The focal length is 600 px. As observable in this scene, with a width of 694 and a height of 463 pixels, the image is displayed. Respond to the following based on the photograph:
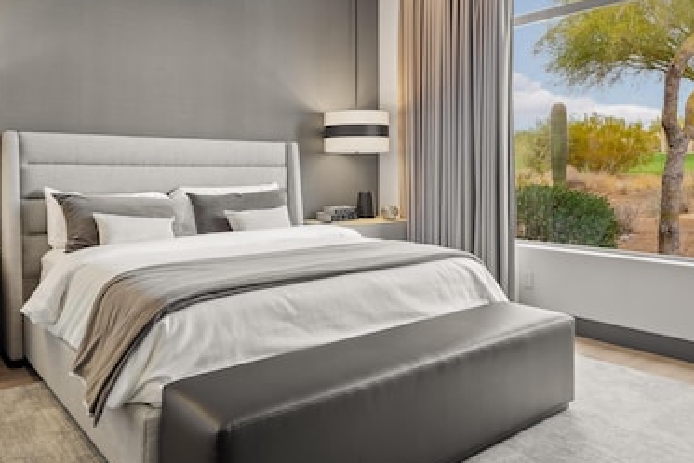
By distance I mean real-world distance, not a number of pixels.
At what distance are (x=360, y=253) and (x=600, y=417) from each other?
1.19 metres

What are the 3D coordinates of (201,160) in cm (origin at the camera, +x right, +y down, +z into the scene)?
(-97, -48, 395)

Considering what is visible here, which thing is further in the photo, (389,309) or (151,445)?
(389,309)

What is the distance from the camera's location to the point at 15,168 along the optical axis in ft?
10.4

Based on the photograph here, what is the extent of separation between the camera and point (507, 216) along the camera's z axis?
4.09 meters

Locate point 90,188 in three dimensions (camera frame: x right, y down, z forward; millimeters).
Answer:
(-1508, -254, 3454)

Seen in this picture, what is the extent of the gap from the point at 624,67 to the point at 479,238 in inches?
57.5

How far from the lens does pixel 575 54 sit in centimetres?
411

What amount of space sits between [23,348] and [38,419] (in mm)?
767

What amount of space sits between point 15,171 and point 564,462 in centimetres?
293

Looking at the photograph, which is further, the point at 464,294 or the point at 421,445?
the point at 464,294

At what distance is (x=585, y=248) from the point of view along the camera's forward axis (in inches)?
159

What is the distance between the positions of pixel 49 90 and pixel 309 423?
2.75 meters

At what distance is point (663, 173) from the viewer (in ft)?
12.6

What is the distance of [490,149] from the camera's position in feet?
13.5

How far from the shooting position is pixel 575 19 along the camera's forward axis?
404 centimetres

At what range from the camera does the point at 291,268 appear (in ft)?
7.78

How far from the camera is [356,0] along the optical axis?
4970 millimetres

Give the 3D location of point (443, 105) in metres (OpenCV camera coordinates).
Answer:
(0.71, -0.95, 4.44)

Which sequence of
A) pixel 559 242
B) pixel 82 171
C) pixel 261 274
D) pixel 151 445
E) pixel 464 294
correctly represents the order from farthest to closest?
pixel 559 242, pixel 82 171, pixel 464 294, pixel 261 274, pixel 151 445

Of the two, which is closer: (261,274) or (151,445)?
(151,445)

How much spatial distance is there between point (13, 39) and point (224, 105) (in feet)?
4.61

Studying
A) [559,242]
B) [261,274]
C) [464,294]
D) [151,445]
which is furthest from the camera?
[559,242]
